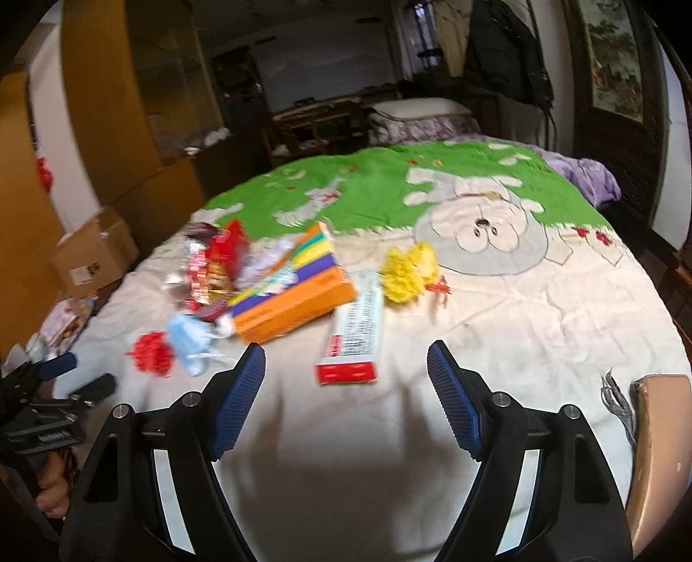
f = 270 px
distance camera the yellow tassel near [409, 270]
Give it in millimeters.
Somewhere near 207 mm.
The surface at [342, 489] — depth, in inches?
It's about 4.7 in away.
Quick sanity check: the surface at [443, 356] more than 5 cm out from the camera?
Yes.
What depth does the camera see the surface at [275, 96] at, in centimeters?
The surface at [275, 96] sits about 304.9 cm away.
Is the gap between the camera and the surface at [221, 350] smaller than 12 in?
Yes.
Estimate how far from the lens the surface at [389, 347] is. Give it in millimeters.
The depth is 196 mm.
